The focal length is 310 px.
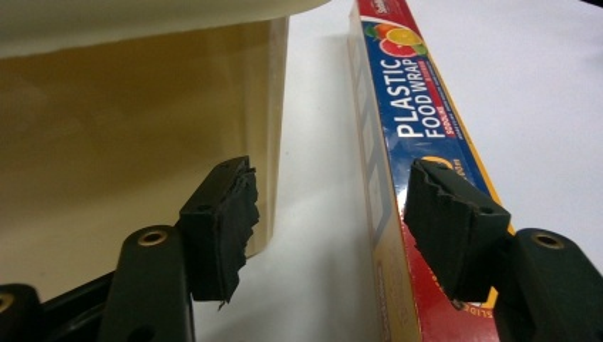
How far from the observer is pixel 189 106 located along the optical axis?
9.0 cm

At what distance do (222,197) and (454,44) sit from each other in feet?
1.28

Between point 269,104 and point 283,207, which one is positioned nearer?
point 269,104

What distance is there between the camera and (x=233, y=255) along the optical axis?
7.9 cm

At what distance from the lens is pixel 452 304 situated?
0.10 metres

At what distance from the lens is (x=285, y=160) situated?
0.23m

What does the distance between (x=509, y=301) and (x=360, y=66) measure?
0.750 feet

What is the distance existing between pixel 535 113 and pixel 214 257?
1.080 feet

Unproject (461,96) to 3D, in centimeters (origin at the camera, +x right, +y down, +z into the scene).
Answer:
(15.5, -7.3, 29.7)

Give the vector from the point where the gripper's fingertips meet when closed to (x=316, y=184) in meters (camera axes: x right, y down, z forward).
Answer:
(0.001, 0.002, 0.102)

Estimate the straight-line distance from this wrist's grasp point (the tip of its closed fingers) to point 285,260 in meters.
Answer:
0.08

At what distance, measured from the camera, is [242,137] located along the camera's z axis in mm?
100

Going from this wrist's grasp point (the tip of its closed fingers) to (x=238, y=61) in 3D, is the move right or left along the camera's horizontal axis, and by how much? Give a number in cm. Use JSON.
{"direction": "left", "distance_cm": 2.8}

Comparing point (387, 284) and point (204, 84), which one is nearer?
point (204, 84)

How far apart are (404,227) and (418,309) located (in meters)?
0.03

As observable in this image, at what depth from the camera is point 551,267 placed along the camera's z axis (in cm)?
5.9

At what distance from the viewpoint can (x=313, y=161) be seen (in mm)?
230

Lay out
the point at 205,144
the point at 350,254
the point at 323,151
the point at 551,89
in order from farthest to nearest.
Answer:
the point at 551,89 > the point at 323,151 > the point at 350,254 > the point at 205,144

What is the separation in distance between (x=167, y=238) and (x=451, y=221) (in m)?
0.07

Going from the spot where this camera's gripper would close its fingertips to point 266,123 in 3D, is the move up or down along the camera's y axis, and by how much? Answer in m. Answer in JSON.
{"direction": "up", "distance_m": 0.025}

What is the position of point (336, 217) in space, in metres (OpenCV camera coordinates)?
(0.022, 0.030, 0.199)

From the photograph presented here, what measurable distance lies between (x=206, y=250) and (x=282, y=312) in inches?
4.13

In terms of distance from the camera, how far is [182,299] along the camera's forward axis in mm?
52

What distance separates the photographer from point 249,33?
0.272ft

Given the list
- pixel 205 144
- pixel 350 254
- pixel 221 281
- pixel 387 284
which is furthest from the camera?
pixel 350 254

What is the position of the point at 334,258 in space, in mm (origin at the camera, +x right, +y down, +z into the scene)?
(19, 51, 180)

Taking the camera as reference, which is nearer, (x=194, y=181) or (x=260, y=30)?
(x=260, y=30)
